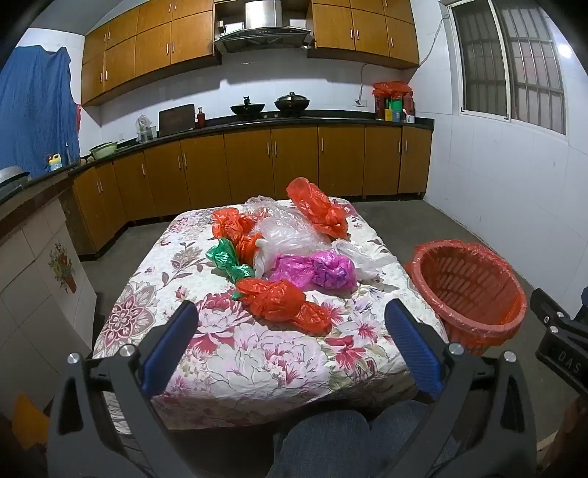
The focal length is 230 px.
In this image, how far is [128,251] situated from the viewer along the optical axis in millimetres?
1461

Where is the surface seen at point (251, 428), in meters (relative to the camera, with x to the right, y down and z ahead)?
(-0.062, 0.282, 0.248)

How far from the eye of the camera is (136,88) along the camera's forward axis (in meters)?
1.588

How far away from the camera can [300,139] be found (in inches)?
66.33

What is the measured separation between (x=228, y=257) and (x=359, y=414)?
1.103ft

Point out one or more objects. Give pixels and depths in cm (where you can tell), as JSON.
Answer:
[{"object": "pink bag", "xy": [316, 270], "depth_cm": 35.5}, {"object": "clear bag", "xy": [287, 232]}, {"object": "low worktop", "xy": [257, 353], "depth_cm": 25.9}, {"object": "bunched red bag", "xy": [235, 230], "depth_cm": 39.7}, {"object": "green bag", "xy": [226, 259], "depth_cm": 38.7}, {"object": "white bag", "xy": [358, 259]}]

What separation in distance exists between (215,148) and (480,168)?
212.3cm

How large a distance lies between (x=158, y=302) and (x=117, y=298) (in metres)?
1.089

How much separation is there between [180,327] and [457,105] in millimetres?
2304

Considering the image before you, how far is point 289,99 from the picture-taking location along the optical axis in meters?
1.629

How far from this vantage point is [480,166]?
1.232m

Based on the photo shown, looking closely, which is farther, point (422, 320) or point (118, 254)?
point (118, 254)

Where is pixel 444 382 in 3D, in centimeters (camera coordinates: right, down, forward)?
(5.1, 4.8, 5.2)

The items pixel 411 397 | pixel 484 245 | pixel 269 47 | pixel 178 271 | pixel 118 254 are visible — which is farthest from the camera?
pixel 269 47

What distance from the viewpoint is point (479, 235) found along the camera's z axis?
1365mm

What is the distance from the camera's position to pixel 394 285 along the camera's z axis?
0.352 meters

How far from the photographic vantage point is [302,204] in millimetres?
497

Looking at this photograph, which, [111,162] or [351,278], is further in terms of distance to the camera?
[111,162]
